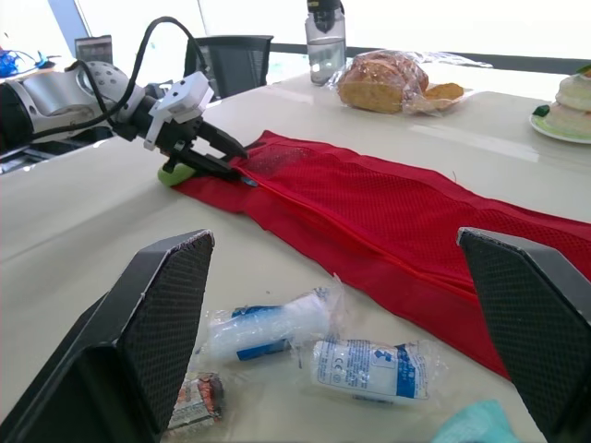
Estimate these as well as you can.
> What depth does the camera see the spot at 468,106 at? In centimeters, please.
It's roughly 58.2 centimeters from the lens.
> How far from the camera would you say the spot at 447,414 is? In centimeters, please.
It's about 20.4 centimeters away.
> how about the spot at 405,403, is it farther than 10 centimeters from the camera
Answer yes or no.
Yes
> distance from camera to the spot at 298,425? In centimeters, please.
That's 21.1 centimeters.
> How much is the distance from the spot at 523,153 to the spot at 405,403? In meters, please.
Estimated: 0.363 meters.
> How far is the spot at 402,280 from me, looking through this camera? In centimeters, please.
Looks like 28.5 centimeters.
